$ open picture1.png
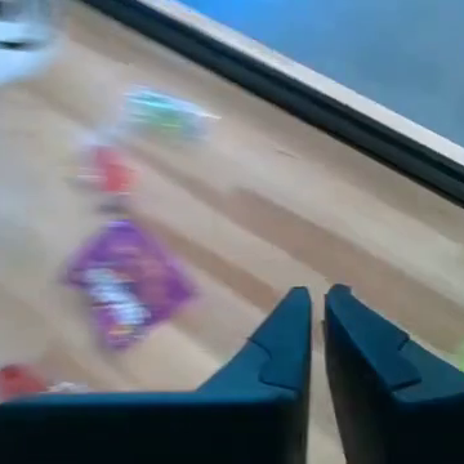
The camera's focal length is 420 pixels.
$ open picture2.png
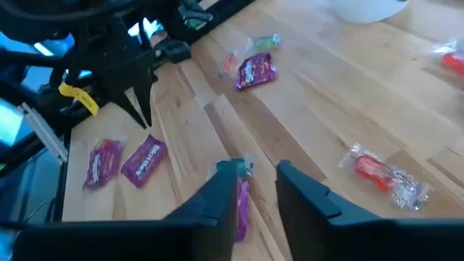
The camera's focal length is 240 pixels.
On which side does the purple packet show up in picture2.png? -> Left
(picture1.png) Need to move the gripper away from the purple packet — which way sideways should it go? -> Right
